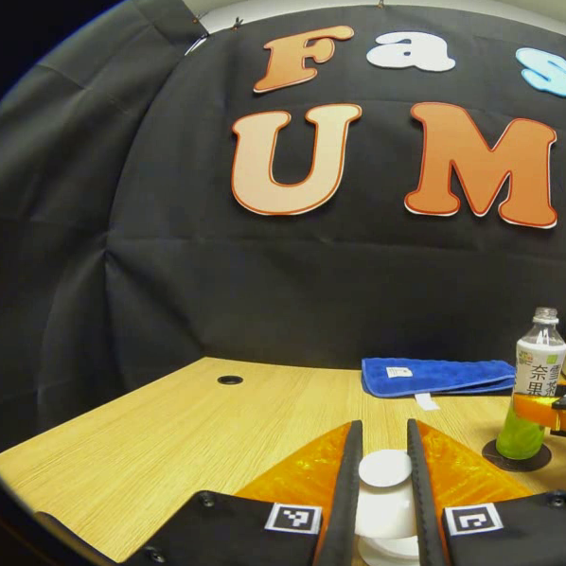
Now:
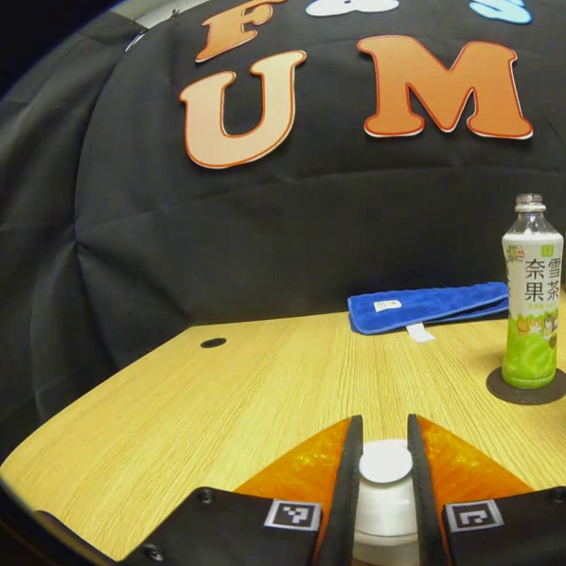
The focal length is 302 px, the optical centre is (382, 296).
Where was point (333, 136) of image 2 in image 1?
[374, 205]
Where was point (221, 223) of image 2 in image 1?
[254, 269]
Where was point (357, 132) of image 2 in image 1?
[397, 205]
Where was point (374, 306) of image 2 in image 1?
[386, 371]
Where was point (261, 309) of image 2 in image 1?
[277, 354]
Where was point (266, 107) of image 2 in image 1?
[316, 161]
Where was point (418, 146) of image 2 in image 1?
[451, 226]
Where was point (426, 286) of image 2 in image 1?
[435, 357]
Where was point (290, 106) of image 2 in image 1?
[338, 165]
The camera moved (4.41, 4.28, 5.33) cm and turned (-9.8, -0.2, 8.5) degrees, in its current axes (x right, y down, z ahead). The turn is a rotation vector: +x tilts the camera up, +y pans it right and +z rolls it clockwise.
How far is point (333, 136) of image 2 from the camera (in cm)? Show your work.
Match in image 1: (374, 205)
Lens distortion: too large to triangulate
Estimated depth ≈ 52.4 cm
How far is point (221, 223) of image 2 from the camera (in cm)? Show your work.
Match in image 1: (254, 269)
Lens distortion: too large to triangulate
Estimated depth ≈ 56.2 cm
